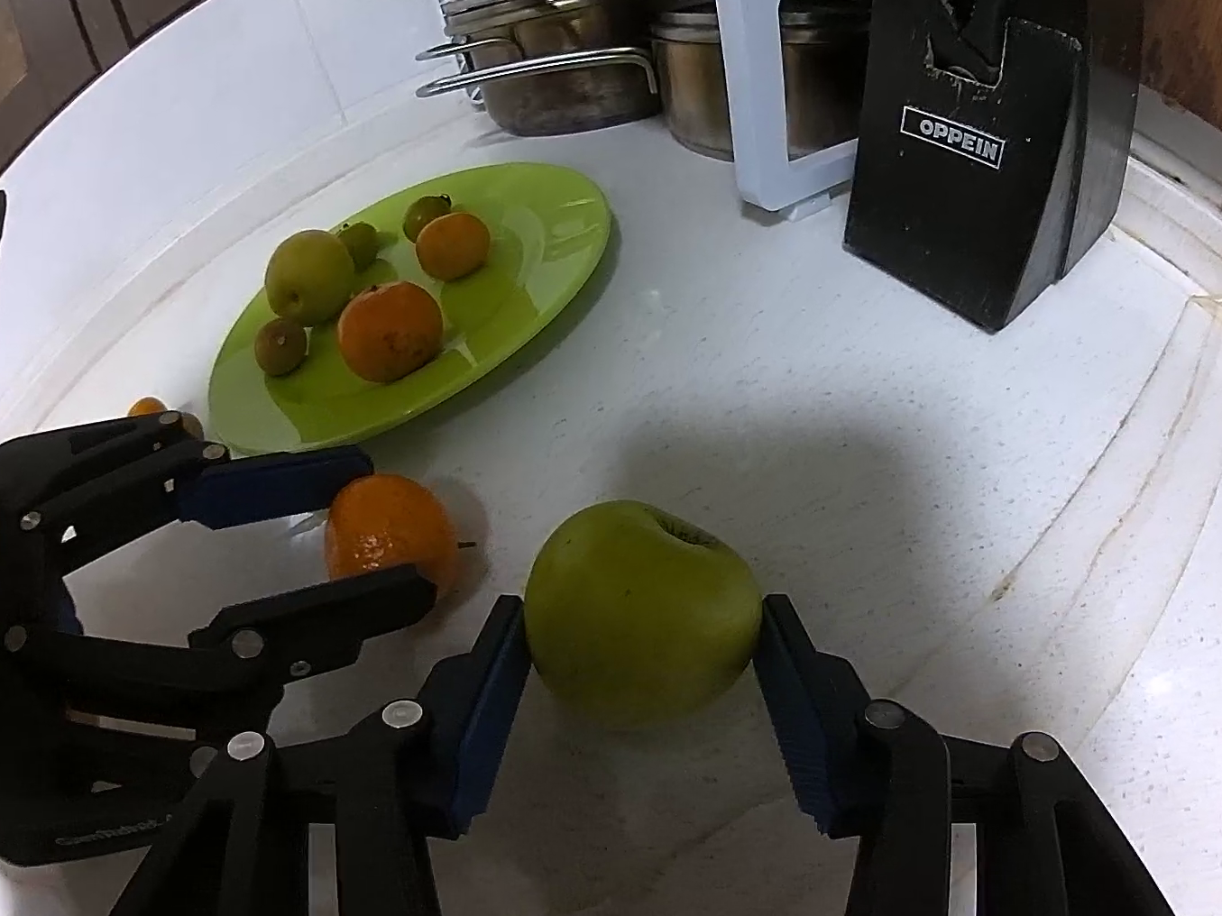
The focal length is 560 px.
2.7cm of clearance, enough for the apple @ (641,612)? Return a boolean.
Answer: False
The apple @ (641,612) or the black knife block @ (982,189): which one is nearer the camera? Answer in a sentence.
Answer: The nearer to the camera, of the apple @ (641,612) and the black knife block @ (982,189), is the apple.
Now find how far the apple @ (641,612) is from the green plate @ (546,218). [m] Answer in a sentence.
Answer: distance from the green plate @ (546,218) to the apple @ (641,612) is roughly 0.219m
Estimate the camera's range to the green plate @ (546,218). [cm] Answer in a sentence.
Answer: The green plate @ (546,218) has a depth from the camera of 25.2cm.
